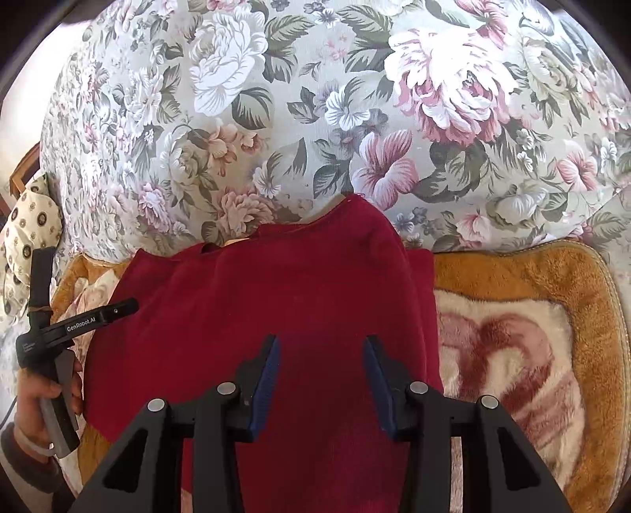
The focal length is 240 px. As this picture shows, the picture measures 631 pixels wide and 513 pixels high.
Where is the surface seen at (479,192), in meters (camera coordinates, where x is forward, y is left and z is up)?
(0.167, -0.140, 0.074)

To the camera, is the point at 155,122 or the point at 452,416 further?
the point at 155,122

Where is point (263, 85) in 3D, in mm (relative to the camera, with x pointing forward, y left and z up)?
(174, 52, 185)

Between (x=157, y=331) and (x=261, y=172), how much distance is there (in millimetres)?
192

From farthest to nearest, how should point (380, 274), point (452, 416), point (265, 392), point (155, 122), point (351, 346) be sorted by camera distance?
point (155, 122), point (380, 274), point (351, 346), point (265, 392), point (452, 416)

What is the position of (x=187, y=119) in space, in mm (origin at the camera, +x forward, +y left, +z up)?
(204, 149, 182)

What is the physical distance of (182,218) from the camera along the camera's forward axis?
0.27 meters

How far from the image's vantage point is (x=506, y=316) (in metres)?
0.15

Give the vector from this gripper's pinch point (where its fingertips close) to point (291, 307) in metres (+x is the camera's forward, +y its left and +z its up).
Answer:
(0.057, 0.022, 0.013)

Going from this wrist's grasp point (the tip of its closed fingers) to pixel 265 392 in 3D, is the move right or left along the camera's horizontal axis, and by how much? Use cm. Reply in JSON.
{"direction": "left", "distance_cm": 2.1}

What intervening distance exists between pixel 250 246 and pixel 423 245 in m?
0.17

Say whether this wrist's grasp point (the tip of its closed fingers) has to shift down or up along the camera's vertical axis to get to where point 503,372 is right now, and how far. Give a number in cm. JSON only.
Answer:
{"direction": "down", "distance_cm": 3.2}

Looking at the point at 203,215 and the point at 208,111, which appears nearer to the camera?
the point at 208,111

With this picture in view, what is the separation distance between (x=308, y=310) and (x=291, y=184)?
12.1 centimetres

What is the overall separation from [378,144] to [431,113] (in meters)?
0.06

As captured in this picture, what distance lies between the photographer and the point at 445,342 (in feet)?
0.53

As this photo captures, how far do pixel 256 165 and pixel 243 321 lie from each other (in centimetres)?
14.8

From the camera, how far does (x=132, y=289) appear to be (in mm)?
243

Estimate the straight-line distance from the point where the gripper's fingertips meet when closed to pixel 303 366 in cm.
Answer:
3.6

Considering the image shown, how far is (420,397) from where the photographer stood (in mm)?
69

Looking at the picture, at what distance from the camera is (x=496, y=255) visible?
0.636 feet

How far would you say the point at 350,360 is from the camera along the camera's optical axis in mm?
148

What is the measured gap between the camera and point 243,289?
209mm

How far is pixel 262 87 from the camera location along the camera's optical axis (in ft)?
0.58

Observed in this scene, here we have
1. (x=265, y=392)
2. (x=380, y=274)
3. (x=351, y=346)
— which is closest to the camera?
(x=265, y=392)

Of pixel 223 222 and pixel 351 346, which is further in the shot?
pixel 223 222

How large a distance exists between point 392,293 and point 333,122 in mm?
150
